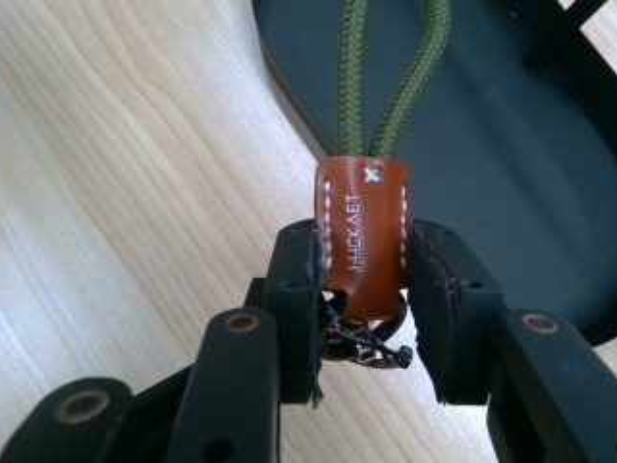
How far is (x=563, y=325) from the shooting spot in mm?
68

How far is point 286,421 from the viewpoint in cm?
22.6

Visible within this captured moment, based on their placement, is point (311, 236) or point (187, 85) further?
point (187, 85)

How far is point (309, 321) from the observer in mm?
76

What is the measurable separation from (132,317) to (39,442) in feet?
0.64

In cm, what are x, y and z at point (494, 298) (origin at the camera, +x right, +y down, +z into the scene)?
(3.3, 1.2, 7.3)

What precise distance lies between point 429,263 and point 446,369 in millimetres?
21

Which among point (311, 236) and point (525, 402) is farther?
point (311, 236)

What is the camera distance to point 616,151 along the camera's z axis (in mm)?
243

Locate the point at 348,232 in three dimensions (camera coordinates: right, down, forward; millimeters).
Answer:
(10, 0, 99)

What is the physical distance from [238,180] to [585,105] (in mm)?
216

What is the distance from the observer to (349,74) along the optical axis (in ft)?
0.36

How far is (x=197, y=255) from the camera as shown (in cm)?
23.8

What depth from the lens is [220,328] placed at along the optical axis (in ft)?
0.23

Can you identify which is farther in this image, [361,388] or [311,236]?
[361,388]

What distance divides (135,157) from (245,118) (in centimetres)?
6.7

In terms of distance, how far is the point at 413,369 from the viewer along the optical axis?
229 mm

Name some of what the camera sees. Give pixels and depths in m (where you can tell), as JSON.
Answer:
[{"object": "brown leather key fob", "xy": [365, 232], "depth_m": 0.098}, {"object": "dark metal ring", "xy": [359, 346]}, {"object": "black oval tray", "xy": [556, 184], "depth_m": 0.244}]
